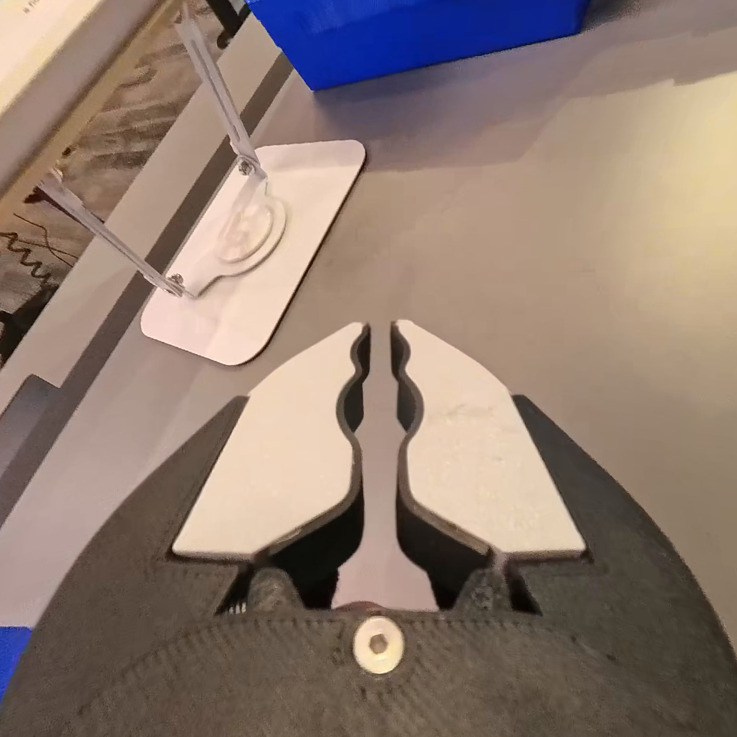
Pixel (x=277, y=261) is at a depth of 33.7 cm.
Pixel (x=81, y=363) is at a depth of 41.1 cm.
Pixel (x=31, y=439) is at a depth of 39.3 cm.
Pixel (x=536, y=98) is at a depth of 29.1 cm.
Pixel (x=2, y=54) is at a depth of 20.5 cm.
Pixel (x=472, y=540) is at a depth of 6.4 cm.
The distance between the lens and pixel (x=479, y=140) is 29.9 cm.
